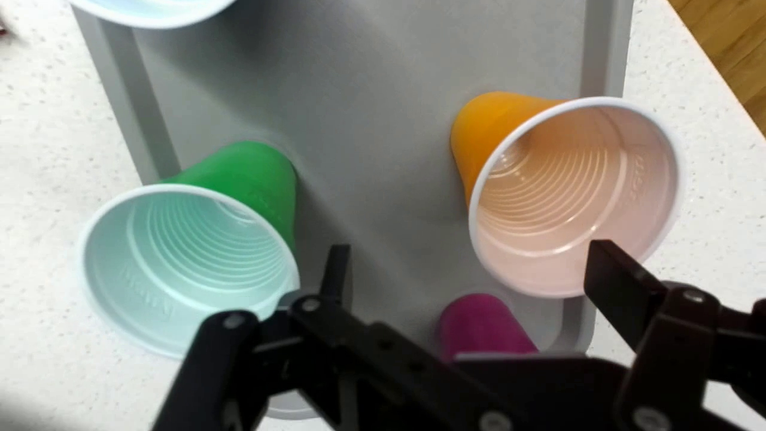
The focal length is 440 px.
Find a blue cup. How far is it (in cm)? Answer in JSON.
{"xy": [155, 18], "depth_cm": 16.3}
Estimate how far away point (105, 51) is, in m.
0.243
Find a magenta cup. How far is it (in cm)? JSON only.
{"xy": [482, 325], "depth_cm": 30.6}
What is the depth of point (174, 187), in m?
0.165
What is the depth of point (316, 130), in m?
0.278
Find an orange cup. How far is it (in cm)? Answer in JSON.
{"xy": [497, 131], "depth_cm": 19.0}
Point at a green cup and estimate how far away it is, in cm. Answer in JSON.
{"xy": [258, 173], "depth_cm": 21.4}
